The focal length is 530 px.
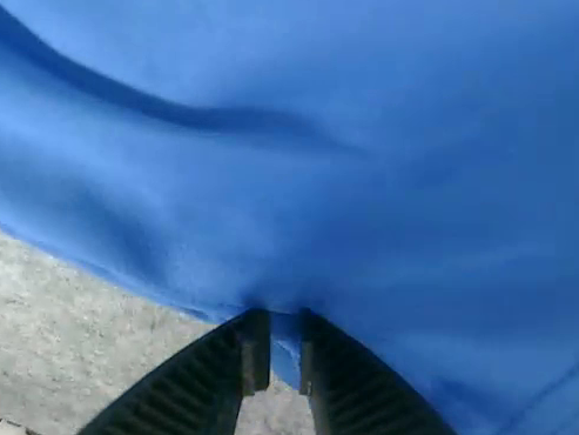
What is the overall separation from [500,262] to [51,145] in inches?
4.28

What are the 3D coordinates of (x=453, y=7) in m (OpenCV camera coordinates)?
(0.030, -0.038, 0.097)

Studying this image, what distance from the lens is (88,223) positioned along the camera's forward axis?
133mm

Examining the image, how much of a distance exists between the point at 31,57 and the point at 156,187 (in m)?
0.039

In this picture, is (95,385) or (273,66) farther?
(95,385)

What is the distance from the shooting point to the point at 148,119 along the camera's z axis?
0.124 meters

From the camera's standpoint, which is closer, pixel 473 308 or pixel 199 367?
pixel 199 367

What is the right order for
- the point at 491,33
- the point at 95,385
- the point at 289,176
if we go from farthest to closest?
the point at 95,385
the point at 289,176
the point at 491,33

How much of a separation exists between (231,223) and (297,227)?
0.64 inches

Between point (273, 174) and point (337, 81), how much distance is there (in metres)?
0.025

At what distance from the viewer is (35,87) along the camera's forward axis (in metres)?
0.125

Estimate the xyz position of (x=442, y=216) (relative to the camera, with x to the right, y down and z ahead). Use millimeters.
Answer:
(35, 0, 119)

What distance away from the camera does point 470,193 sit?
118mm

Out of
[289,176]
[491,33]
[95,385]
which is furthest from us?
[95,385]

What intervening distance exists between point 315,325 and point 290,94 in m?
0.053

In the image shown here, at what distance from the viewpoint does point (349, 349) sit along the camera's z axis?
0.113m

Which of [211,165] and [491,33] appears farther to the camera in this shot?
[211,165]

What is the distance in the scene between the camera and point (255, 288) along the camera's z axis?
0.449ft

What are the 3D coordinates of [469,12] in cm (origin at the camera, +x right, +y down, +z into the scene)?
(3.3, -3.7, 9.7)

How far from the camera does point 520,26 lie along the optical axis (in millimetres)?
97

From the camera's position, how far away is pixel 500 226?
120 mm

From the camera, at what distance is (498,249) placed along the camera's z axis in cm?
12.2
